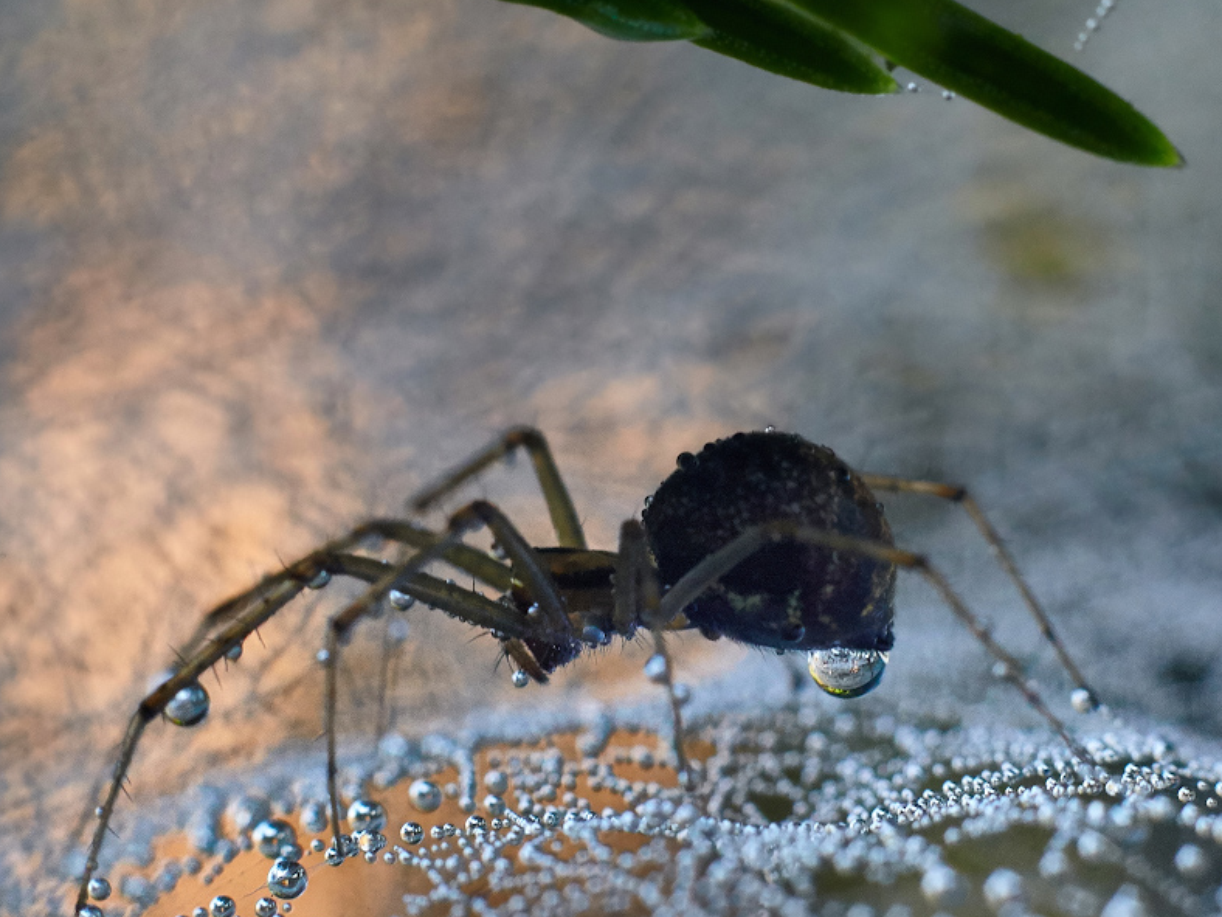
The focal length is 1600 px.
Measured from the camera, the spider is 2.0 cm away.
